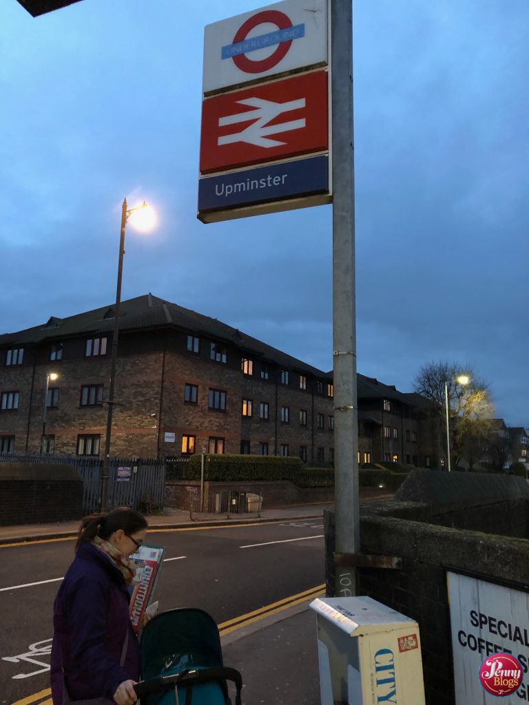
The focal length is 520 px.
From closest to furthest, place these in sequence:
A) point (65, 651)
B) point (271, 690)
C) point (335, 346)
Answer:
point (65, 651)
point (335, 346)
point (271, 690)

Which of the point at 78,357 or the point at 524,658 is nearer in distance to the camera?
the point at 524,658

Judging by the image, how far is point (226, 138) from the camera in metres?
4.29

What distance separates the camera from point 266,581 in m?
9.62

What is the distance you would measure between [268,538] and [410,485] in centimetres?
926

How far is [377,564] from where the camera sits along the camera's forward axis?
3719 mm

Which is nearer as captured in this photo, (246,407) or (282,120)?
(282,120)

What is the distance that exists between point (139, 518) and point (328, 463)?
1713 inches

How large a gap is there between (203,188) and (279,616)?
5.49 metres

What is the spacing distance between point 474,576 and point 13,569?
9.68 metres

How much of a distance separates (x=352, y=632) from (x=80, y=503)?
58.9ft

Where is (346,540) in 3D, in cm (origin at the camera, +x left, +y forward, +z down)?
(-56, 356, 128)

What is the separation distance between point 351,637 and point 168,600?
6.01 metres

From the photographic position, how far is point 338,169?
153 inches

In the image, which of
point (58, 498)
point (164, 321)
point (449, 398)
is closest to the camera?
point (58, 498)

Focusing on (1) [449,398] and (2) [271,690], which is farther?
(1) [449,398]

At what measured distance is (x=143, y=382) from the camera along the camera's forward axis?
97.4ft

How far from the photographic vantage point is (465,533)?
3.47m

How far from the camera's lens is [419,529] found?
376 cm

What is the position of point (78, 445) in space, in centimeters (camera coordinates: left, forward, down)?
(1147, 3209, 570)

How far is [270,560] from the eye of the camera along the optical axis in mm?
11805

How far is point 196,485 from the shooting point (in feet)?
80.7

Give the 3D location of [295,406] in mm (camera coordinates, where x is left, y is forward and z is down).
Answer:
(-2588, 44000, 4565)
